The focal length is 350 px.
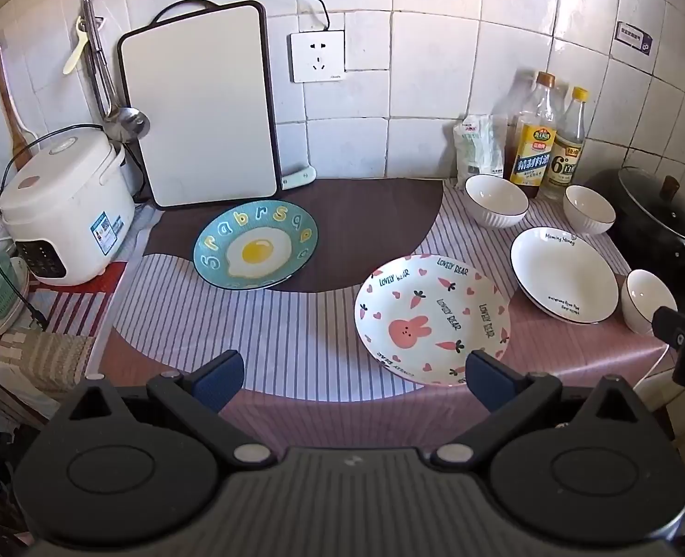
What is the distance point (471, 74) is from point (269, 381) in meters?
0.588

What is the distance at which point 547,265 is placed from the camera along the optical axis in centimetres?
50.0

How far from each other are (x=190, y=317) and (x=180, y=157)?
1.003 feet

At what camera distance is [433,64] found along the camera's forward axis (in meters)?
0.500

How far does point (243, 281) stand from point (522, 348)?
402 mm

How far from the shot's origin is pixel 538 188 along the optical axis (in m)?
0.615

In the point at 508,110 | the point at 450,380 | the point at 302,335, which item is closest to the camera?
the point at 450,380

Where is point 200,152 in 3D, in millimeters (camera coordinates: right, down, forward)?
(-255, -225, 559)

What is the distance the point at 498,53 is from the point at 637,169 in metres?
0.436

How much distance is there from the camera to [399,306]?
1.496 ft

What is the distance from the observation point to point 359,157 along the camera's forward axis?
0.647 metres

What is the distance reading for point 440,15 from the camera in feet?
1.404

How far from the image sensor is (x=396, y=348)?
41.5 centimetres

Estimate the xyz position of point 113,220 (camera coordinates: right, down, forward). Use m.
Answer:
(-0.408, -0.102, 0.515)

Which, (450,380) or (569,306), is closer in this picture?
(450,380)

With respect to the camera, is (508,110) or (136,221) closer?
(508,110)

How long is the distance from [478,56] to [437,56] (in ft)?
0.244

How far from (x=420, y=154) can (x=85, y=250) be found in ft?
2.095

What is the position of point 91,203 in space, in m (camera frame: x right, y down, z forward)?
(-0.412, -0.120, 0.450)

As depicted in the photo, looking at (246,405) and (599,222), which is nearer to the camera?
(246,405)

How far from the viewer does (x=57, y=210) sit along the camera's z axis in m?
0.388

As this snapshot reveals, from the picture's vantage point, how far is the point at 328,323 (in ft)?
1.481

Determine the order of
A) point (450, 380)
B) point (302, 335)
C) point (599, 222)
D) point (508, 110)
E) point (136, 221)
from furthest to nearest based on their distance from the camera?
1. point (136, 221)
2. point (508, 110)
3. point (599, 222)
4. point (302, 335)
5. point (450, 380)
